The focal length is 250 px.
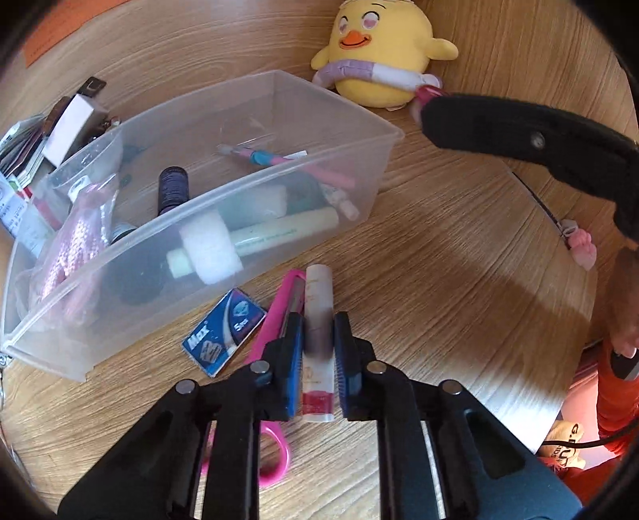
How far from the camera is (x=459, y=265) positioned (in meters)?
0.158

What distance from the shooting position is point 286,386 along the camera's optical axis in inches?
2.84

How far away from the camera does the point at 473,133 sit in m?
0.058

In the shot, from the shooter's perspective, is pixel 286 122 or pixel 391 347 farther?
pixel 286 122

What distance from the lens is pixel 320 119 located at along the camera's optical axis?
0.547 feet

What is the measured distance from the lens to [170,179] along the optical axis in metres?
0.150

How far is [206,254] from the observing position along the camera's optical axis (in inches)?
4.06

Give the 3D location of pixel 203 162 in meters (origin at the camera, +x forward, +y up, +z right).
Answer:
(0.209, 0.095, -0.115)

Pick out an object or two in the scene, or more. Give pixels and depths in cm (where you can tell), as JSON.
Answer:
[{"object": "red label", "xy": [318, 403], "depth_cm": 10.1}, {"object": "clear plastic bin", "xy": [247, 218]}, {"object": "blue Max staple box", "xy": [224, 332], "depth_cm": 12.2}]

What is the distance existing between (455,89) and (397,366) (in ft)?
1.168

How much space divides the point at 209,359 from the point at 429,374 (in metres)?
0.121

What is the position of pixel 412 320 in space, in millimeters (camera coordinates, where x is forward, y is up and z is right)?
(136, -36, 55)

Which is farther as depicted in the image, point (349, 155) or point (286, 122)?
point (286, 122)

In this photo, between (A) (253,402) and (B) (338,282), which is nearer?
(A) (253,402)

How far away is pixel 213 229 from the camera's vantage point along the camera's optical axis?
94 millimetres

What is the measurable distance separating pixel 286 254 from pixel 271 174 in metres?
0.065

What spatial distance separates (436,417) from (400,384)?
17mm

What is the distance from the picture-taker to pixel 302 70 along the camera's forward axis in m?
0.298
